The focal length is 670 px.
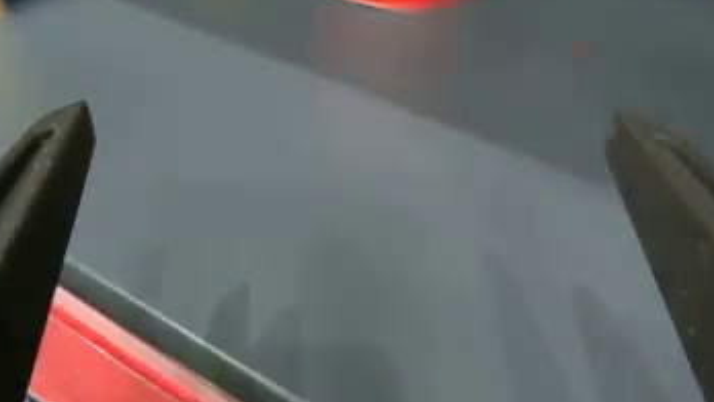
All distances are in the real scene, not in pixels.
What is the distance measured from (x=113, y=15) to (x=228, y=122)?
9.6 cm

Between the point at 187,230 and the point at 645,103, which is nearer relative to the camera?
the point at 187,230

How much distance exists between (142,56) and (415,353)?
17.8cm

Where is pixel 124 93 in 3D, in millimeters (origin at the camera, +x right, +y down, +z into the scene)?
(-97, -46, 275)

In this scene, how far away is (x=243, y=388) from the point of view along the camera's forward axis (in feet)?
0.663

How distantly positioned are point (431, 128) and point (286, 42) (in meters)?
0.082

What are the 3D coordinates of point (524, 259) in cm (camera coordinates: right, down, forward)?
(5.6, 1.9, 23.2)

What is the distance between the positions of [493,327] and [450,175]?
6.3 cm

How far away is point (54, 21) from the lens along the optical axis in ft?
1.000

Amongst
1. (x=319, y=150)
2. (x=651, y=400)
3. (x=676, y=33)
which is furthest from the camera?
(x=676, y=33)

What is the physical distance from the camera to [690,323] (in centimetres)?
10.4

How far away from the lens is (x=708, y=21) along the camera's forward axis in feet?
1.070

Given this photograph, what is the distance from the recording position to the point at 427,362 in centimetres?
20.6

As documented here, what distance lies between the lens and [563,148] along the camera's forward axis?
267 millimetres

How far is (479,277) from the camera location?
22.6 centimetres

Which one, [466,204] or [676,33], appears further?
[676,33]

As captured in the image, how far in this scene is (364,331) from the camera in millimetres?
211

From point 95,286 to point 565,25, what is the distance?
0.775ft

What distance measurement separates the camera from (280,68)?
28.8 centimetres

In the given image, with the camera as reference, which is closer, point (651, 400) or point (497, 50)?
point (651, 400)

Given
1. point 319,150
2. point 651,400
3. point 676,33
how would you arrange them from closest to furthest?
point 651,400 < point 319,150 < point 676,33

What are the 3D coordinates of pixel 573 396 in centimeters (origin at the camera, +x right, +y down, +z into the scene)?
(6.1, 5.5, 20.2)

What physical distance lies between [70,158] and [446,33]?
229 millimetres
